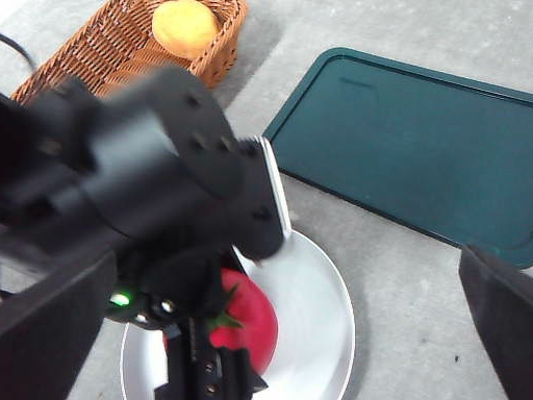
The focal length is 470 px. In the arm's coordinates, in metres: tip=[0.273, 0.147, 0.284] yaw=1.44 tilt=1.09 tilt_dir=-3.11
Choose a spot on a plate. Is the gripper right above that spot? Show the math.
Plate: at (315, 306)
Where the gripper would land: below the image
Gap right in the image ~ -0.048 m
Gap up in the image ~ 0.082 m
Image right, in the arm's axes = (cos(yaw), sin(yaw)) = (cos(1.44), sin(1.44)) = (0.130, 0.991)
Image up, in the arm's axes = (-sin(yaw), cos(yaw)) = (-0.991, 0.130)
Move = gap right * image right + gap up * image up = -0.048 * (0.130, 0.991) + 0.082 * (-0.991, 0.130) = (-0.088, -0.037) m
New position = tip + move = (0.273, 0.147) + (-0.088, -0.037) = (0.185, 0.110) m
Length of the move = sqrt((-0.088)**2 + (-0.037)**2) = 0.095 m
Lined up (within 0.02 m)? 0.095 >= 0.02, so no
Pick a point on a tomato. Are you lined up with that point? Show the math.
Tomato: at (250, 322)
Where the gripper would land: below the image
Gap right in the image ~ -0.081 m
Gap up in the image ~ 0.056 m
Image right, in the arm's axes = (cos(yaw), sin(yaw)) = (cos(1.44), sin(1.44)) = (0.130, 0.991)
Image up, in the arm's axes = (-sin(yaw), cos(yaw)) = (-0.991, 0.130)
Move = gap right * image right + gap up * image up = -0.081 * (0.130, 0.991) + 0.056 * (-0.991, 0.130) = (-0.066, -0.073) m
New position = tip + move = (0.273, 0.147) + (-0.066, -0.073) = (0.207, 0.074) m
Length of the move = sqrt((-0.066)**2 + (-0.073)**2) = 0.098 m
Lined up (within 0.02 m)? 0.098 >= 0.02, so no
